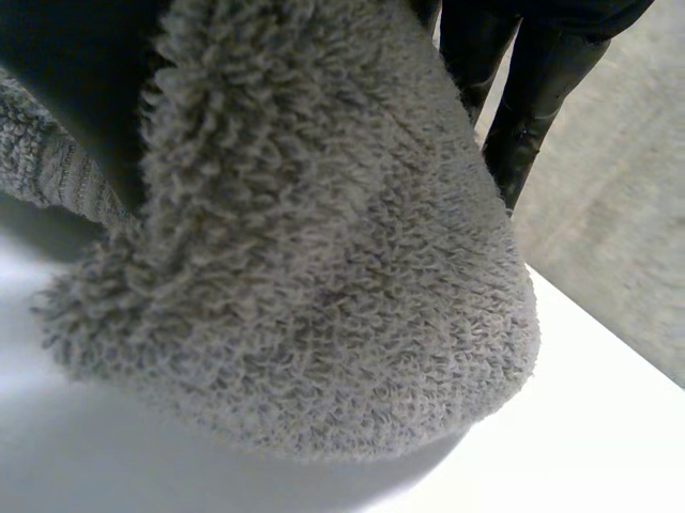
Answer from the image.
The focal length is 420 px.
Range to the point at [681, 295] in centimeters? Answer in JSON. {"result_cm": 49.5}
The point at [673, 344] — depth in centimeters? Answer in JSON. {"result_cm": 49.8}
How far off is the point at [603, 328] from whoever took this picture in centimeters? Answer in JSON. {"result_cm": 50.7}
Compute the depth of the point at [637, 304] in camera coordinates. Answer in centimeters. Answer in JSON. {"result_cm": 52.0}
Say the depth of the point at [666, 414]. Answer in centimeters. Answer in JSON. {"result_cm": 33.5}
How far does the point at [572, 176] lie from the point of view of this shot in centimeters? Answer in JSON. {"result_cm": 56.4}
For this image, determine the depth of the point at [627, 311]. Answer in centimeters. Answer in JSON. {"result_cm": 52.6}
